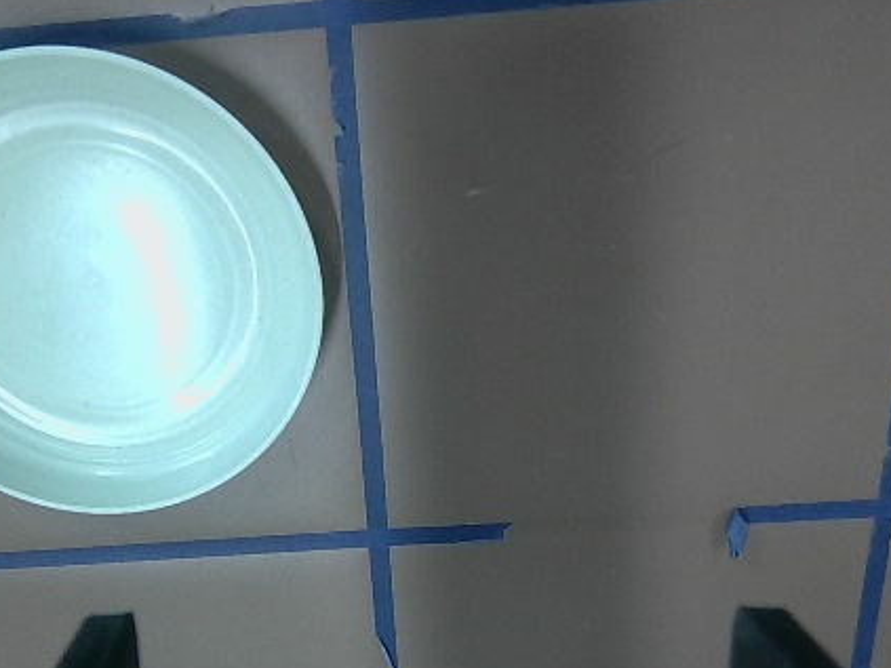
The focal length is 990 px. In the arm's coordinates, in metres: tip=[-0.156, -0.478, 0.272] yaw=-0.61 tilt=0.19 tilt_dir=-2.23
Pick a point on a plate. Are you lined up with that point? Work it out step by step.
Plate: at (76, 258)
Going straight down, the gripper lands at: (408, 234)
Error right in the picture ≈ -0.138 m
Error up in the picture ≈ -0.007 m
Picture right, in the arm's axes = (cos(yaw), sin(yaw)) = (cos(-0.61), sin(-0.61)) = (0.820, -0.573)
Picture up, in the arm's axes = (-sin(yaw), cos(yaw)) = (0.573, 0.820)
Move = error right × picture right + error up × picture up = -0.138 × (0.820, -0.573) + (-0.007) × (0.573, 0.820) = (-0.117, 0.073) m
Target = tip + move = (-0.156, -0.478) + (-0.117, 0.073) = (-0.273, -0.405) m
Distance to move = √((-0.117)² + 0.073²) = 0.138 m
Lined up (within 0.02 m)? 0.138 ≥ 0.02, so no
